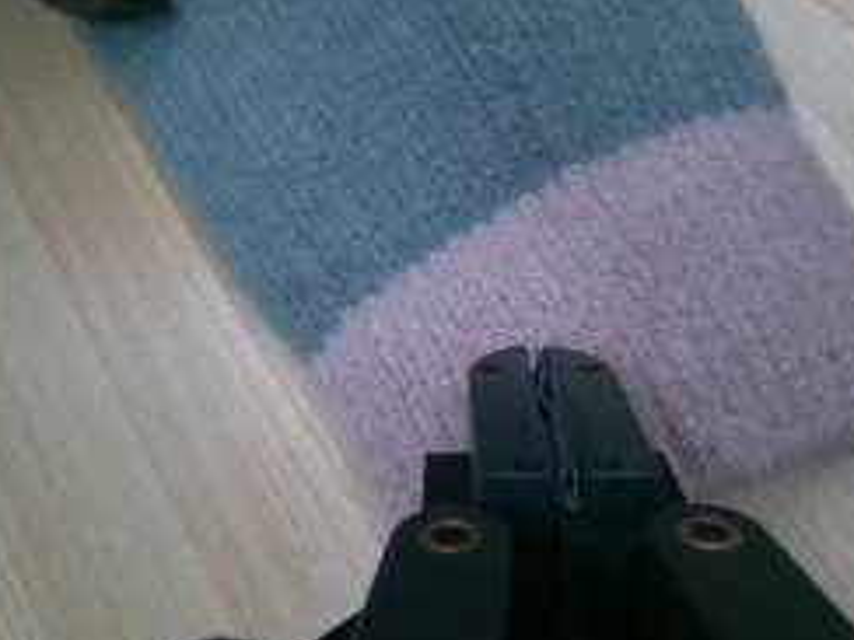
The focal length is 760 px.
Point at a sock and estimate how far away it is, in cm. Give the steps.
Position in the image: (491, 162)
Edges: (278, 324), (764, 60)
Apparent size = √((764 - 278)² + (324 - 60)²) = 553 px
Real size ≈ 9.6 cm
Distance = focal length × real size / apparent size = 760 × 9.6 / 553 = 13.2 cm
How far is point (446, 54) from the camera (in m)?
0.137
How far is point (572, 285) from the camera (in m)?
0.114
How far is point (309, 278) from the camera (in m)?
0.135
